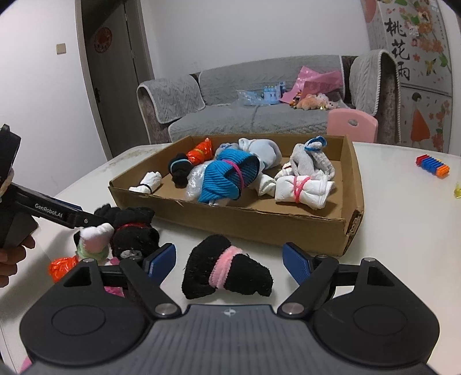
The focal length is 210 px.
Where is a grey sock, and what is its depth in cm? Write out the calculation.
Position in the image: (301, 161)
Edges: (290, 164), (311, 157)
Size in pixels = sqrt((311 - 290)**2 + (164 - 157)**2) = 22 px
Actual size ~ 2.7 cm
Distance = focal length * actual size / size in pixels = 210 * 2.7 / 22 = 25.8 cm
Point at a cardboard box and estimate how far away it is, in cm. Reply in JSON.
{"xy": [325, 231], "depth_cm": 14.4}
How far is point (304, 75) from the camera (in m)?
1.252
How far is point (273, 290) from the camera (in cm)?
15.6
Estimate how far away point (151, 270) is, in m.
0.092
